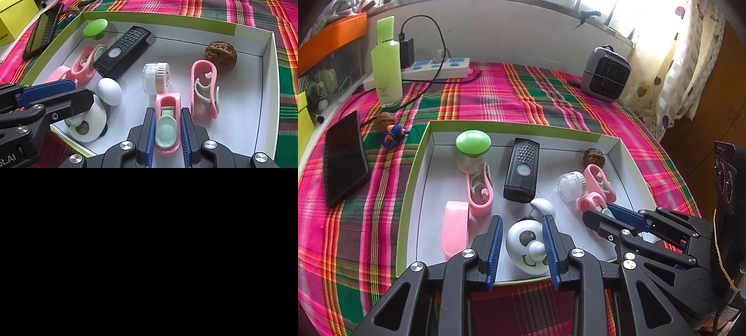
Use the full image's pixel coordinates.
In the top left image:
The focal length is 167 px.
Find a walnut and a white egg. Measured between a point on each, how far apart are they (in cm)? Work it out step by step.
Walnut: pixel (221, 55), depth ≈ 13.9 cm
White egg: pixel (109, 91), depth ≈ 13.4 cm
Difference in the image plane ≈ 10.0 cm
Depth difference = 13.9 − 13.4 = 0.5 cm
Distance = √(difference in the image plane² + depth difference²) = √(10.0² + 0.5²) = 10.0 cm
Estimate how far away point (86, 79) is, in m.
0.166
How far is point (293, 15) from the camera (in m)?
0.198
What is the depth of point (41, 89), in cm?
11.5
